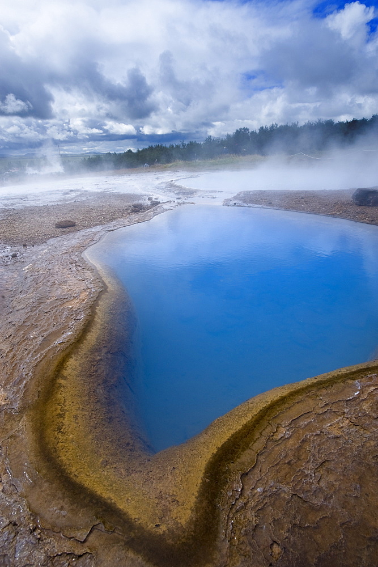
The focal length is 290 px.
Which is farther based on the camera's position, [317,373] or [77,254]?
[77,254]

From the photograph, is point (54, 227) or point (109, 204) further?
point (109, 204)

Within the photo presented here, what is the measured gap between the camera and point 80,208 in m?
11.8

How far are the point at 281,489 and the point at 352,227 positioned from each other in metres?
8.28

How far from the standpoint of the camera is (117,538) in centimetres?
188

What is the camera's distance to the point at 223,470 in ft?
7.56

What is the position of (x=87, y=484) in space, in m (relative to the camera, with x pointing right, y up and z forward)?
(-0.78, -1.55, 2.21)

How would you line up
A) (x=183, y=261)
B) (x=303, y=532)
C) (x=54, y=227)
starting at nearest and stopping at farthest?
1. (x=303, y=532)
2. (x=183, y=261)
3. (x=54, y=227)

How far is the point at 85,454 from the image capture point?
8.08ft

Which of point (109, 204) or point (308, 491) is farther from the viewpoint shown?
point (109, 204)

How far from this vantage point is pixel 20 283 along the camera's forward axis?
5.45 metres

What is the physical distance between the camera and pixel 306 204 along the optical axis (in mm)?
10742

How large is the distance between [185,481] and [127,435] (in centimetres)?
77

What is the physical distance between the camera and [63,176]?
2794 cm

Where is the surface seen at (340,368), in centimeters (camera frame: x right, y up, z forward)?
(175, -98, 329)

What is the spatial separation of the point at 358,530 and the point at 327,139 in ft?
113

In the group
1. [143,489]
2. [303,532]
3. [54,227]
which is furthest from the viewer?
[54,227]

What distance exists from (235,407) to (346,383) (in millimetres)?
1199

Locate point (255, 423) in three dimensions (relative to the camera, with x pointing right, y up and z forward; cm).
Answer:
(62, -131, 267)

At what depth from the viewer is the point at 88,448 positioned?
253 centimetres

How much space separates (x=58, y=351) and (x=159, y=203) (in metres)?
9.96

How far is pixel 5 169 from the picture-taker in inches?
1545

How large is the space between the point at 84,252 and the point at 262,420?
5881 millimetres
